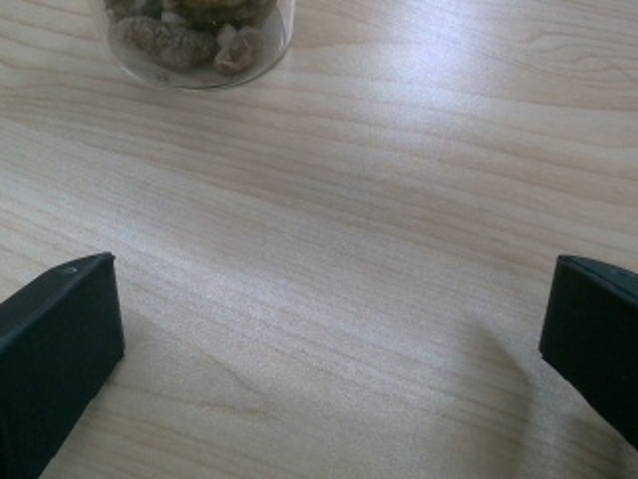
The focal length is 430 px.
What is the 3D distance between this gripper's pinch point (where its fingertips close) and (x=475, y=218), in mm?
44

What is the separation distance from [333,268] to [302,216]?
0.055 feet

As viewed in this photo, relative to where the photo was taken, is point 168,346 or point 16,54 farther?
point 16,54

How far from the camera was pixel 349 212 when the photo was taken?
0.12 metres

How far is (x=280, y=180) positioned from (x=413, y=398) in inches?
2.55

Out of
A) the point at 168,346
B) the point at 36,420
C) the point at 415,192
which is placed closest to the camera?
the point at 36,420

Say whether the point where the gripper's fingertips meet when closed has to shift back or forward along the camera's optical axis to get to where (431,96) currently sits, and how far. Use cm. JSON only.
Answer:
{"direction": "forward", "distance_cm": 3.1}

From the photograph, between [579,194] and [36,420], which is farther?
[579,194]

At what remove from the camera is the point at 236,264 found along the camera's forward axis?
0.349ft

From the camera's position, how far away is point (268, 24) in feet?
0.43

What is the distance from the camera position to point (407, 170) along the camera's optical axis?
12.7 cm

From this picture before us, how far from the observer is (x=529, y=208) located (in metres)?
0.13

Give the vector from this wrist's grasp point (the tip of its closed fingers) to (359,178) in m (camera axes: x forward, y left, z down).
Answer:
(0.011, -0.009, -0.024)

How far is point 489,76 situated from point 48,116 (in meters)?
0.14

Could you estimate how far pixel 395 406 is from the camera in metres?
0.10

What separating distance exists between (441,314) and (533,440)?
0.105 feet

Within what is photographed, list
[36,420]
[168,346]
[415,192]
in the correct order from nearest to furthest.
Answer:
[36,420]
[168,346]
[415,192]

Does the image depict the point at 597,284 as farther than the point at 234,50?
No

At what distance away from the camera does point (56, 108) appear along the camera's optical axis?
0.12 meters

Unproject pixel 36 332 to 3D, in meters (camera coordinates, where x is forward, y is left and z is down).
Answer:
(0.058, 0.039, 0.013)

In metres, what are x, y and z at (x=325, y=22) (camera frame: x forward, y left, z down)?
(0.156, -0.002, -0.078)

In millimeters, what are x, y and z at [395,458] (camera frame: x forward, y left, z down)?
(90, -16, 45)

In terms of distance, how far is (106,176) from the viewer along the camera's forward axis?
0.11 metres

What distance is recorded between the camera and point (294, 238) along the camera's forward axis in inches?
4.41

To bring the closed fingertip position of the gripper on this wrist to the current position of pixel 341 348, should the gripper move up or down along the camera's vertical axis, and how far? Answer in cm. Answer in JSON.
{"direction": "down", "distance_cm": 1.8}

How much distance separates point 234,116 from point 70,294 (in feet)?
0.26
